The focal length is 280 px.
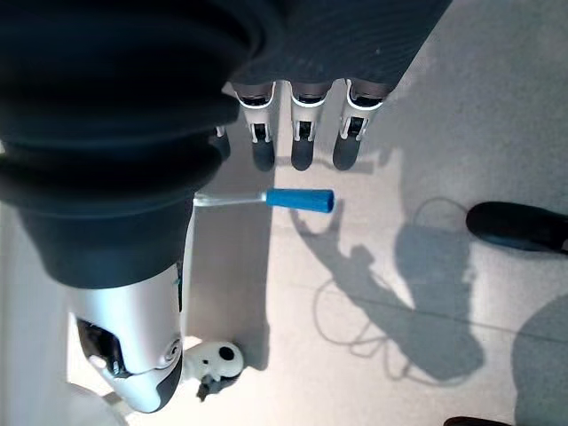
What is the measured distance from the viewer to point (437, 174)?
0.522 metres

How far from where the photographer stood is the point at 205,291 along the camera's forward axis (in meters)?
0.729

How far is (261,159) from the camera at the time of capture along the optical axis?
20.4 centimetres

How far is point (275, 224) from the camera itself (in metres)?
0.640

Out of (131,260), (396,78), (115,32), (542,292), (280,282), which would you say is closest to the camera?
(115,32)

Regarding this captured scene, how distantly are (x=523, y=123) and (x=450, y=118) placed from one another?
11.0 centimetres

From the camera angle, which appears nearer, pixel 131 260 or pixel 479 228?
pixel 131 260

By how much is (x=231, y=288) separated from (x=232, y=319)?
76 mm

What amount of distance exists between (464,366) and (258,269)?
434 millimetres

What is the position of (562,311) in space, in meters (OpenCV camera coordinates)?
(0.470, 0.135, 0.445)

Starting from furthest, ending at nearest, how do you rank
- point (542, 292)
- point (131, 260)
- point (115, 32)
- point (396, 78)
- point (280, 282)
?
point (280, 282) > point (542, 292) > point (396, 78) > point (131, 260) > point (115, 32)

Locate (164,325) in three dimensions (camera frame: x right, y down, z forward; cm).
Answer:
(-3.2, 2.9, 8.4)

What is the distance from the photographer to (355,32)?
0.077m

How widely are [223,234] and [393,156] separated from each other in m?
0.421

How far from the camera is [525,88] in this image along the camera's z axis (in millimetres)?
469

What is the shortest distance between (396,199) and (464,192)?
112 mm

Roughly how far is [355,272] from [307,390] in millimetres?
284

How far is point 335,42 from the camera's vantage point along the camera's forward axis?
0.264 ft

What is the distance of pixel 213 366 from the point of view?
60.6 centimetres

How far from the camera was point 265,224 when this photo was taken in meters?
0.648

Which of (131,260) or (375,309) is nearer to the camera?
(131,260)

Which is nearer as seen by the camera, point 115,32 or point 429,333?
point 115,32

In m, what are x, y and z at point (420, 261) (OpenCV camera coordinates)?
(0.284, 0.065, 0.533)
